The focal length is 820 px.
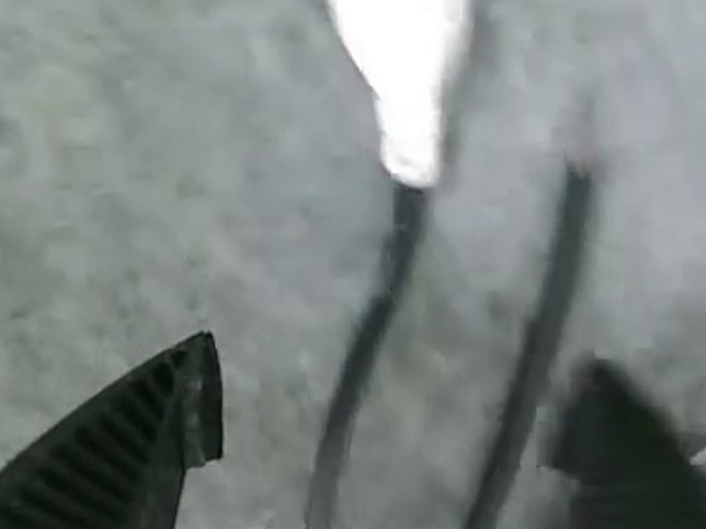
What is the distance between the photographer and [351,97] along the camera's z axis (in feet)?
0.467

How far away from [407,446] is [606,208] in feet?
0.215

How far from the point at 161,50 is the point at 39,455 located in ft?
0.244

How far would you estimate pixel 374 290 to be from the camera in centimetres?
16.1

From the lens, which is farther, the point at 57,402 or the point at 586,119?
the point at 57,402

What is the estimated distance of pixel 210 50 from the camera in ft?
0.458

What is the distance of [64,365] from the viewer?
0.173 m

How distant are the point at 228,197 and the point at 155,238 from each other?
18 mm

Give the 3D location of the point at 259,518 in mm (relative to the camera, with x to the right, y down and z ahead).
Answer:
(-22, 59, 191)

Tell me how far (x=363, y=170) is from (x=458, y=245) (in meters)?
0.023

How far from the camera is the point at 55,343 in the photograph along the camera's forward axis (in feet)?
0.561

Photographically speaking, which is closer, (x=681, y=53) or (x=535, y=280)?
(x=681, y=53)

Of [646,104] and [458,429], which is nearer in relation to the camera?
[646,104]

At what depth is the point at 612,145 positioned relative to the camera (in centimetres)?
14.4

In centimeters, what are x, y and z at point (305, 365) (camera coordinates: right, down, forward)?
(-1.0, 2.1, 17.0)

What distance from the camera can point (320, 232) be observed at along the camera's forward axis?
6.10 inches

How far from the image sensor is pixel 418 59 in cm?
13.8
